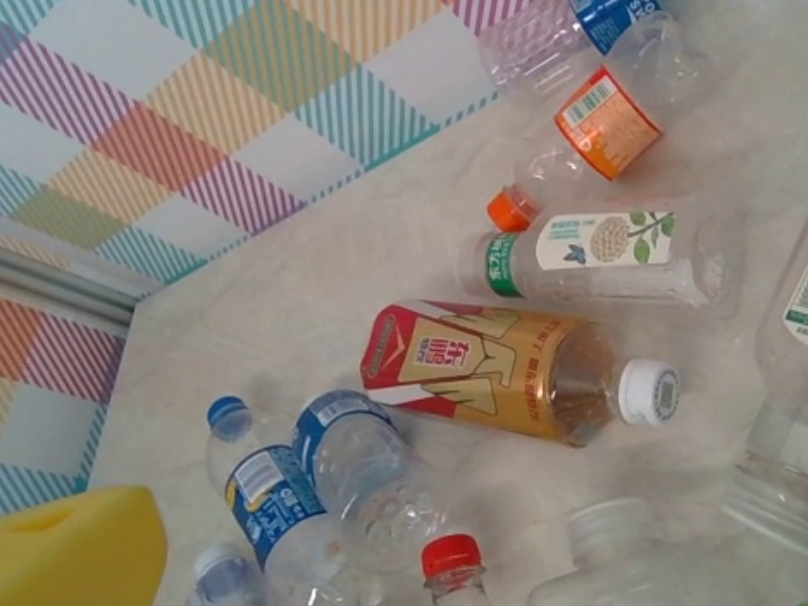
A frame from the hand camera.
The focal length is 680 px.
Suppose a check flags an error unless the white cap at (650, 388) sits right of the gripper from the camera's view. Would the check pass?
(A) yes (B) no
A
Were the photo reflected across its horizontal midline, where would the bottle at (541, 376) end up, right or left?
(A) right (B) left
A
